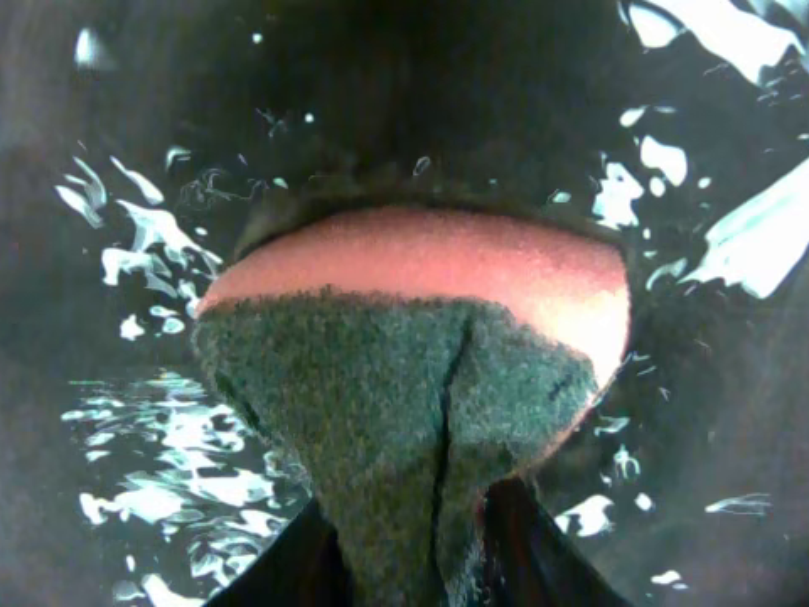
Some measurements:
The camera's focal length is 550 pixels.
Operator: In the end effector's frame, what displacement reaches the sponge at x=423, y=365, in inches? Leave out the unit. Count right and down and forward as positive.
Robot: +0.0, -1.4, -0.5
